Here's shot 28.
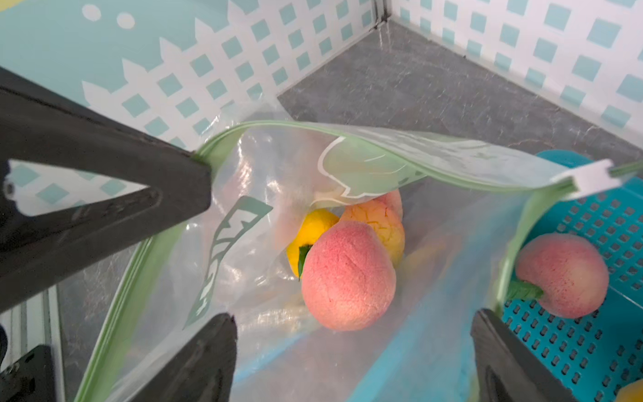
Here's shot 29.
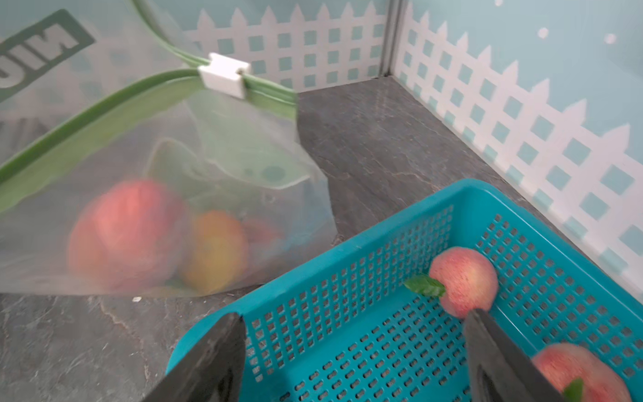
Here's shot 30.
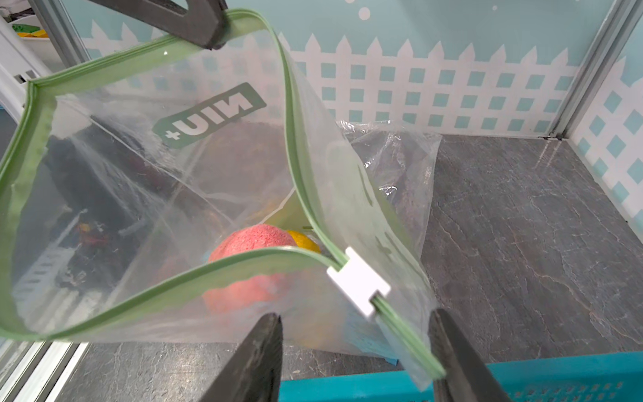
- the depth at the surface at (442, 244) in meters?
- 0.434 m.
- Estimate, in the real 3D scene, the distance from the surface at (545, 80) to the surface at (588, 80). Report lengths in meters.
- 0.071 m.
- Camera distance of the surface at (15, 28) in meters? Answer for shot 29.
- 0.155 m.
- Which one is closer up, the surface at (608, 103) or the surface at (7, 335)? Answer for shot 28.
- The surface at (608, 103).
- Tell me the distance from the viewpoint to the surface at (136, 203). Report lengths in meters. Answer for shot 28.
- 0.109 m.
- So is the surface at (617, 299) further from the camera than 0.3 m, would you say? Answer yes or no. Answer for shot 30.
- Yes.
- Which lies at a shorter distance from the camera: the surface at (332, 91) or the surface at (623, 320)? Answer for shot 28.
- The surface at (623, 320).
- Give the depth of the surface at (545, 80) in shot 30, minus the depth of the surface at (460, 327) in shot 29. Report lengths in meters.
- 0.201 m.
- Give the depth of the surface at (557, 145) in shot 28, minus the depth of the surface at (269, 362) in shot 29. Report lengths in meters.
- 0.070 m.
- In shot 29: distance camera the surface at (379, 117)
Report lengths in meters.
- 0.618 m.
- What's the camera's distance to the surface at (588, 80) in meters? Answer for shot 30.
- 0.522 m.
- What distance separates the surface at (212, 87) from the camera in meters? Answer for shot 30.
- 0.164 m.
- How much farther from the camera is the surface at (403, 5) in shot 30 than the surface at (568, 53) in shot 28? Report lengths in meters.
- 0.109 m.
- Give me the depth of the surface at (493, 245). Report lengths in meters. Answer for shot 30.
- 0.430 m.
